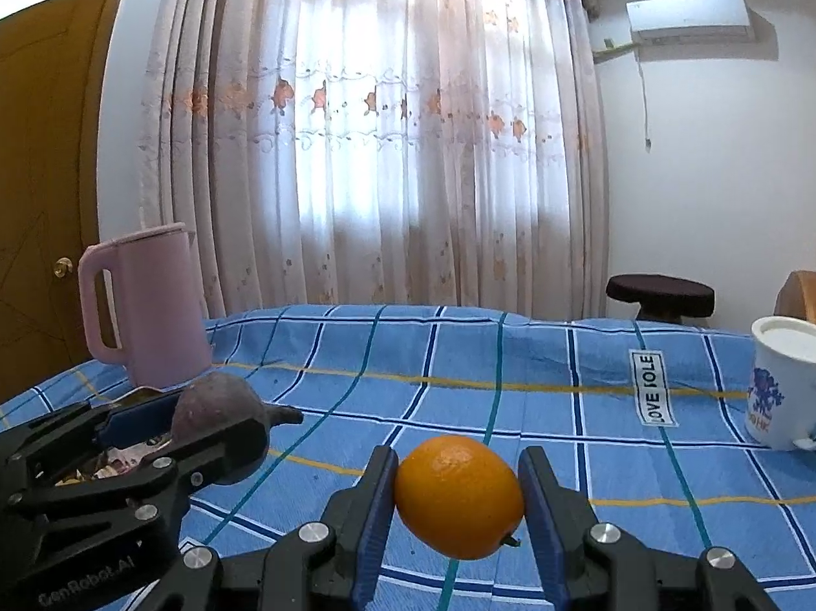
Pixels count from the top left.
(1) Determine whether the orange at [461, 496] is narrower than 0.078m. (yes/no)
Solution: Yes.
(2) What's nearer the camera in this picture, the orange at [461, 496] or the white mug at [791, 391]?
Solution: orange
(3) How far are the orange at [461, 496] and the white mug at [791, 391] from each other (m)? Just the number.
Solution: 0.303
